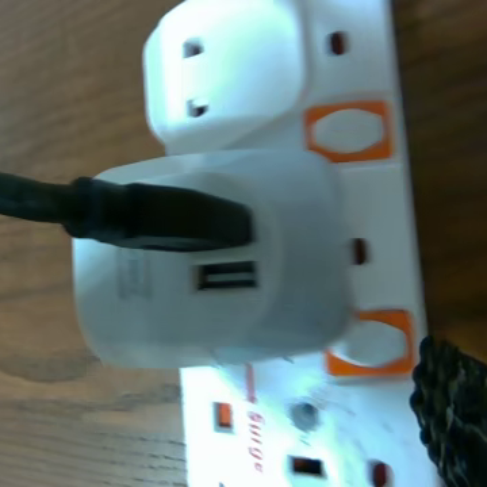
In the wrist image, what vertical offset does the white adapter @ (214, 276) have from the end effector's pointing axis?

Up: 2.7 cm.

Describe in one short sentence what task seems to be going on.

The gripper seems to be working with plugs on a power strip.

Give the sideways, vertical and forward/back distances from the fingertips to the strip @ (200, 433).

Right: 0.5 cm, down: 3.3 cm, forward: 2.1 cm.

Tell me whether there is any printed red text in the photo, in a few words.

Yes, there is.

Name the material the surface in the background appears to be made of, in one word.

Wood

